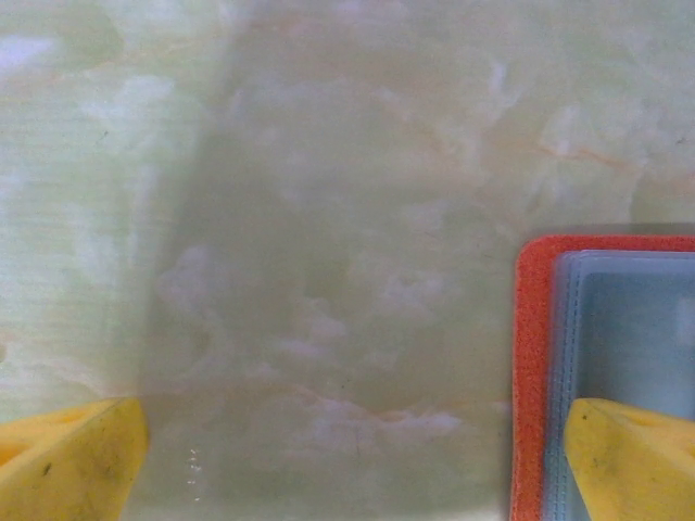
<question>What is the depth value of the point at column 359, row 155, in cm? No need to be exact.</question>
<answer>10 cm</answer>
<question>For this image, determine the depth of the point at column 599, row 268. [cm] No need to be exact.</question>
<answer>10 cm</answer>
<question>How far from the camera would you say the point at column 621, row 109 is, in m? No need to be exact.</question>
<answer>0.10 m</answer>
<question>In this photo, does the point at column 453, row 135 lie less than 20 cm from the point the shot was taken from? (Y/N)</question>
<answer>Y</answer>
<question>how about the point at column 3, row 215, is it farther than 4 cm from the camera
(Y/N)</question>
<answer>Y</answer>
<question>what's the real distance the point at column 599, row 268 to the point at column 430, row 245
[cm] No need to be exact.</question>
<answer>4 cm</answer>
